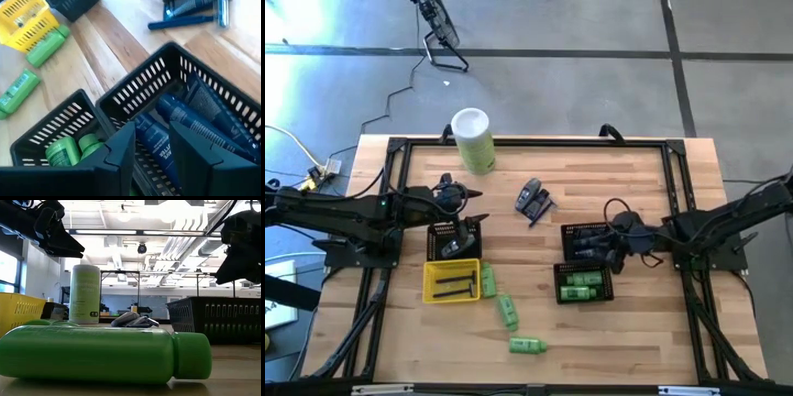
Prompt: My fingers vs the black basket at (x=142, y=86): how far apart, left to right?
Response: 0.5 cm to the left

